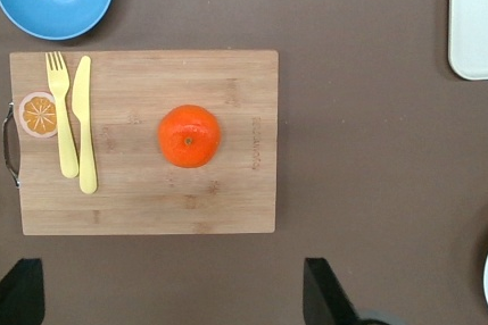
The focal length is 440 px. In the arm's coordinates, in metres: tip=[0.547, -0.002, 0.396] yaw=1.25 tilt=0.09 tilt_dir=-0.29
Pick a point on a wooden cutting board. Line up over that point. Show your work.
Wooden cutting board: at (147, 196)
Spot straight below the gripper: (193, 95)
Error right in the picture ≈ -0.063 m
Error up in the picture ≈ -0.128 m
Picture right, in the arm's axes = (cos(yaw), sin(yaw)) = (cos(1.25), sin(1.25)) = (0.315, 0.949)
Picture up, in the arm's axes = (-sin(yaw), cos(yaw)) = (-0.949, 0.315)
Move = error right × picture right + error up × picture up = -0.063 × (0.315, 0.949) + (-0.128) × (-0.949, 0.315) = (0.102, -0.100) m
Goal = tip + move = (0.547, -0.002) + (0.102, -0.100) = (0.649, -0.102) m
Distance to move = √(0.102² + (-0.100)²) = 0.143 m
Lined up before moving (within 0.02 m)? 0.143 ≥ 0.02, so no
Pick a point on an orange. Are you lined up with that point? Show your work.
Orange: at (190, 133)
Spot straight below the gripper: (193, 95)
Error right in the picture ≈ -0.003 m
Error up in the picture ≈ -0.033 m
Picture right, in the arm's axes = (cos(yaw), sin(yaw)) = (cos(1.25), sin(1.25)) = (0.315, 0.949)
Picture up, in the arm's axes = (-sin(yaw), cos(yaw)) = (-0.949, 0.315)
Move = error right × picture right + error up × picture up = -0.003 × (0.315, 0.949) + (-0.033) × (-0.949, 0.315) = (0.030, -0.013) m
Goal = tip + move = (0.547, -0.002) + (0.030, -0.013) = (0.577, -0.015) m
Distance to move = √(0.030² + (-0.013)²) = 0.033 m
Lined up (within 0.02 m)? 0.033 ≥ 0.02, so no
